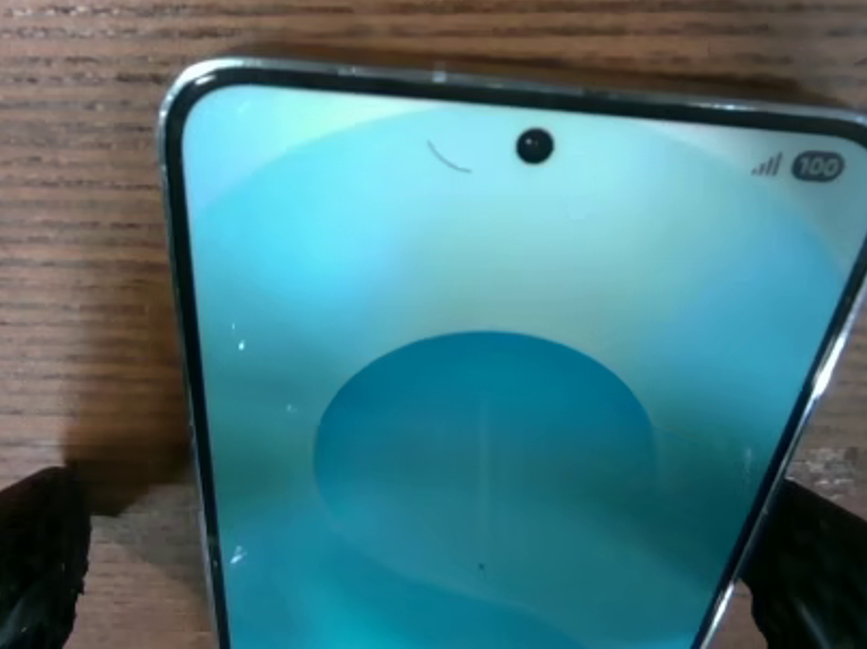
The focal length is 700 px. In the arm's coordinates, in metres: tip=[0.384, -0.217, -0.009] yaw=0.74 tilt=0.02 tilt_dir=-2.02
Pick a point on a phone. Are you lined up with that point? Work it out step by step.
Phone: pixel (521, 273)
Going straight down, the gripper lands at: (418, 510)
Error right in the picture ≈ 0.011 m
Error up in the picture ≈ 0.040 m
Picture right, in the arm's axes = (cos(yaw), sin(yaw)) = (cos(0.74), sin(0.74)) = (0.738, 0.674)
Picture up, in the arm's axes = (-sin(yaw), cos(yaw)) = (-0.674, 0.738)
Move = error right × picture right + error up × picture up = 0.011 × (0.738, 0.674) + 0.040 × (-0.674, 0.738) = (-0.019, 0.037) m
Target = tip + move = (0.384, -0.217) + (-0.019, 0.037) = (0.365, -0.180) m
Length of the move = √((-0.019)² + 0.037²) = 0.042 m
Lined up (within 0.02 m)? 0.042 ≥ 0.02, so no
